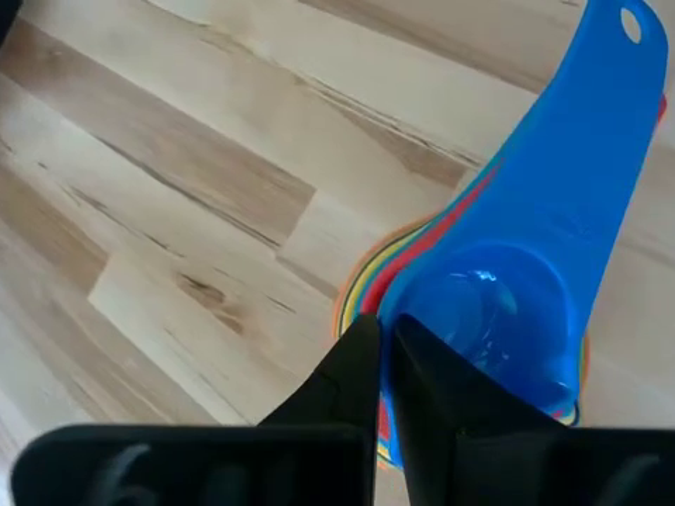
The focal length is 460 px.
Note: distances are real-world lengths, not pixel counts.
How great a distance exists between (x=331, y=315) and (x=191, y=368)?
8.8cm

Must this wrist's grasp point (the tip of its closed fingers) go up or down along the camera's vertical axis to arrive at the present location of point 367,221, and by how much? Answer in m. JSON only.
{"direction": "up", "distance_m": 0.036}

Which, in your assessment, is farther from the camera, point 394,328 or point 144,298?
point 144,298

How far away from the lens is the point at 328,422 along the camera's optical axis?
58mm

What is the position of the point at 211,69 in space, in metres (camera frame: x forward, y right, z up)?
(0.280, -0.077, 0.112)

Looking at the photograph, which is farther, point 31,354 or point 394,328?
point 31,354

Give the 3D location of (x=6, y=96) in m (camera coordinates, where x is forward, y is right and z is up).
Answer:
(0.351, -0.254, 0.120)

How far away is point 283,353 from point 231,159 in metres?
0.114

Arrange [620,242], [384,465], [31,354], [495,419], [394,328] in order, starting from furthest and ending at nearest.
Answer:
[31,354] > [384,465] > [620,242] > [394,328] > [495,419]

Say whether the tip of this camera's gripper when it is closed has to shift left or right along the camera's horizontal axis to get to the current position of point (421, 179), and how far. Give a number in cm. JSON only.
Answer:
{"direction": "right", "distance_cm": 2.8}

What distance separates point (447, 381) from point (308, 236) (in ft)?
0.568

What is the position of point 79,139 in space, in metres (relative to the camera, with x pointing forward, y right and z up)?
(0.314, -0.177, 0.078)

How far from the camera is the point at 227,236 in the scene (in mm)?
257

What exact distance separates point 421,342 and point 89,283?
267 millimetres

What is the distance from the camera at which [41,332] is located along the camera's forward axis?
30.0 centimetres

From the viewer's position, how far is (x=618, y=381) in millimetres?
179

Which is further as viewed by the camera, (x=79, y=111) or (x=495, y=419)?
(x=79, y=111)

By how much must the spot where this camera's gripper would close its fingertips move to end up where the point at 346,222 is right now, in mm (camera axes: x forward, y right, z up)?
(122, -7, 35)

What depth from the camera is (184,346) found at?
0.257 metres

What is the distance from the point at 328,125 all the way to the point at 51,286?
0.701ft

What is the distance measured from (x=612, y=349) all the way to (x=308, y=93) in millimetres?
193

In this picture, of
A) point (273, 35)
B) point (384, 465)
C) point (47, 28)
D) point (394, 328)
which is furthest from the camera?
point (47, 28)

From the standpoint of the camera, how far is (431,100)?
22.5cm

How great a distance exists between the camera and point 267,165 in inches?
10.01

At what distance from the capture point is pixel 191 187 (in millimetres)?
272

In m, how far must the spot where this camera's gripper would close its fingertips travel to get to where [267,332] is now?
0.140

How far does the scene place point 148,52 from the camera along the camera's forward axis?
0.302 meters
